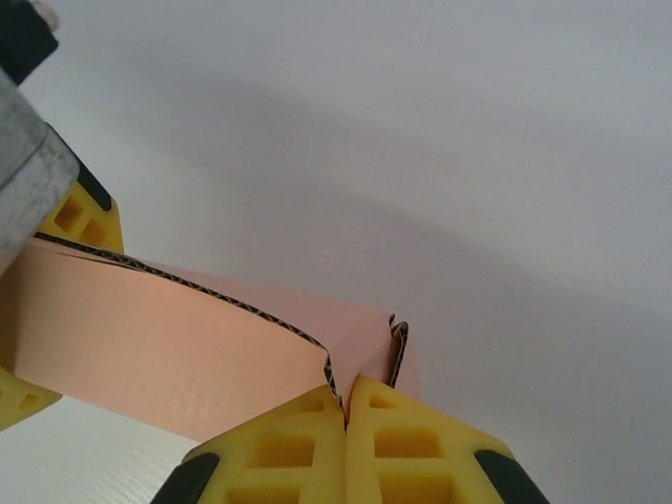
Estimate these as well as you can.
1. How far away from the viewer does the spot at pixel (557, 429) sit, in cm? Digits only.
17.3
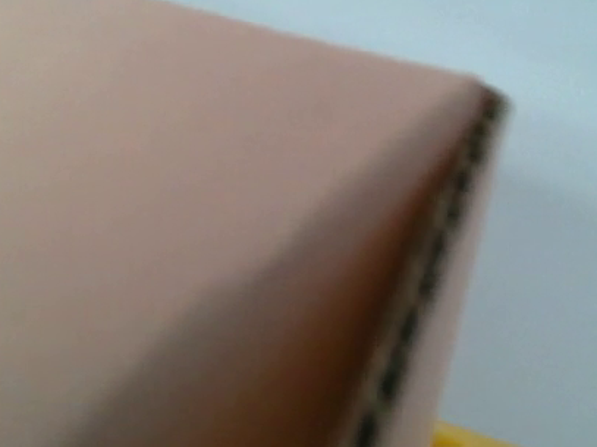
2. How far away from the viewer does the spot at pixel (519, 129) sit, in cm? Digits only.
33.5
